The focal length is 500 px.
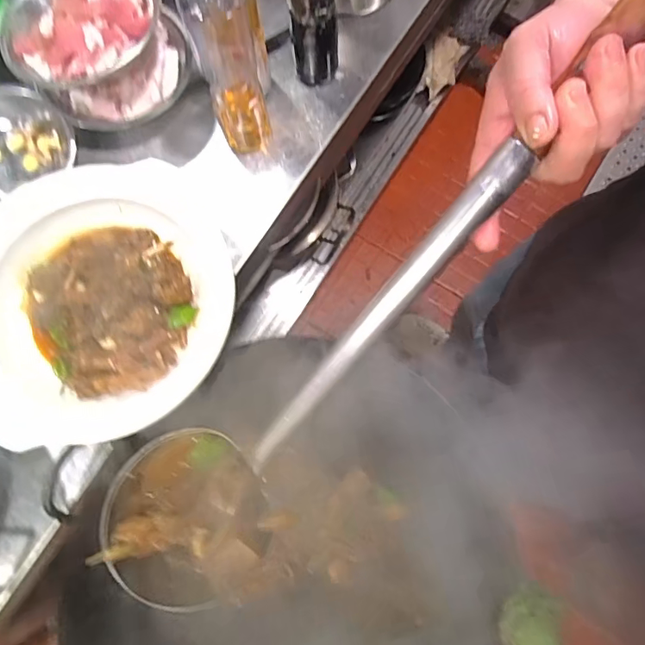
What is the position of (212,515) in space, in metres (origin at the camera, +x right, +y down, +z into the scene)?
(-0.083, 0.148, 0.385)

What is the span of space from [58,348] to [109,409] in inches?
3.72

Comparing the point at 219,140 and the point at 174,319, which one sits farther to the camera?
the point at 219,140

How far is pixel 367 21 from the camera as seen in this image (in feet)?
2.257

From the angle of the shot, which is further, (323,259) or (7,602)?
(323,259)

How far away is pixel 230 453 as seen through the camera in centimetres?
41.4

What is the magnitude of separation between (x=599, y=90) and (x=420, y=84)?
1212 millimetres

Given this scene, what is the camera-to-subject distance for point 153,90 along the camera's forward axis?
24.94 inches

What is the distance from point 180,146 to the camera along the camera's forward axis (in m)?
0.667

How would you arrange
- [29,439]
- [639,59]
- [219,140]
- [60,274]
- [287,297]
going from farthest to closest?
1. [287,297]
2. [219,140]
3. [60,274]
4. [29,439]
5. [639,59]

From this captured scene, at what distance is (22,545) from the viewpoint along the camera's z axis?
543mm

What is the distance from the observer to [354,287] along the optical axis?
1.499 meters

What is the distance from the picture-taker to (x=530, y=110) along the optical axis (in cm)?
26.2

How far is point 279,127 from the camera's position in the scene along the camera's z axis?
65.6cm

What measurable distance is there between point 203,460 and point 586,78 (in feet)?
1.223

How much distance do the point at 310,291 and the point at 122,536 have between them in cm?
96.4

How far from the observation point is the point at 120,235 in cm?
58.7

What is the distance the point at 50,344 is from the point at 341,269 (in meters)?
1.027

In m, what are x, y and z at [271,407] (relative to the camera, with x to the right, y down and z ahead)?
(-0.069, 0.117, 0.686)

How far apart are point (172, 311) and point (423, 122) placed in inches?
44.13

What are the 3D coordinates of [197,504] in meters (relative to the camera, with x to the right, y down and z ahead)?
(-0.096, 0.141, 0.392)

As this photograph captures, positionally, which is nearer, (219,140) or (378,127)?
(219,140)

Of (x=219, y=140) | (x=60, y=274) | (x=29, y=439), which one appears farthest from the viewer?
(x=219, y=140)
